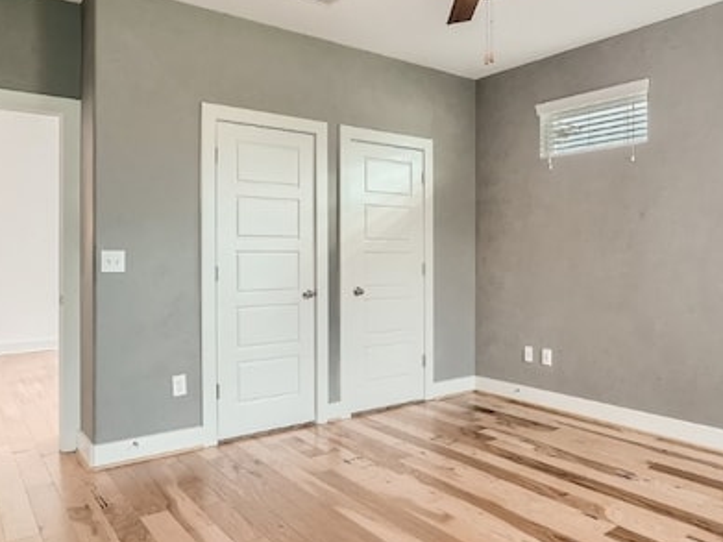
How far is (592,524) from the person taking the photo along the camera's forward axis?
2497mm

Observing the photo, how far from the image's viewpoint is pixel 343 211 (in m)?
4.26

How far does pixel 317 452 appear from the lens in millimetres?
3544

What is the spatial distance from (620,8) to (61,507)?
4.14 metres

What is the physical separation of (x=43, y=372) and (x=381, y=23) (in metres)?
4.99

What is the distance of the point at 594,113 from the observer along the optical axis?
4074 mm

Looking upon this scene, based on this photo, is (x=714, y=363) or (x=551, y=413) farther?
(x=551, y=413)

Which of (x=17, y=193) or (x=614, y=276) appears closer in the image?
(x=614, y=276)

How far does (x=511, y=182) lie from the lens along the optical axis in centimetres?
469

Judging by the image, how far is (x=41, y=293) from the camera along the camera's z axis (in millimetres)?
7831

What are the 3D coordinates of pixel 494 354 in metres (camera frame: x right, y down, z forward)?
(1.15, 0.71, 4.89)

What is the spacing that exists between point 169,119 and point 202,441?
1983 millimetres

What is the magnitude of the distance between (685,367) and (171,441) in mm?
3230

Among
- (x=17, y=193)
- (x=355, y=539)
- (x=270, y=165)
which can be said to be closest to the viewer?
(x=355, y=539)

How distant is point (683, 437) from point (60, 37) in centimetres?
457

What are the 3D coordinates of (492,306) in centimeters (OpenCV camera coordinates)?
(114, 30, 489)

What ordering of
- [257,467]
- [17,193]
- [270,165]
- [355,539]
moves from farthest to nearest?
[17,193], [270,165], [257,467], [355,539]

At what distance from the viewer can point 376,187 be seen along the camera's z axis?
14.6ft

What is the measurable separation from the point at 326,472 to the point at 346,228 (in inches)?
70.4

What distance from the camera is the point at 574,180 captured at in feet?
13.8

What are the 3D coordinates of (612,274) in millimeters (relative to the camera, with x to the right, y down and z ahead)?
(1790, 25, 3955)

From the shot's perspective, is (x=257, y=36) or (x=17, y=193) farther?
(x=17, y=193)

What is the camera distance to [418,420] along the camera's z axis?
13.7 ft
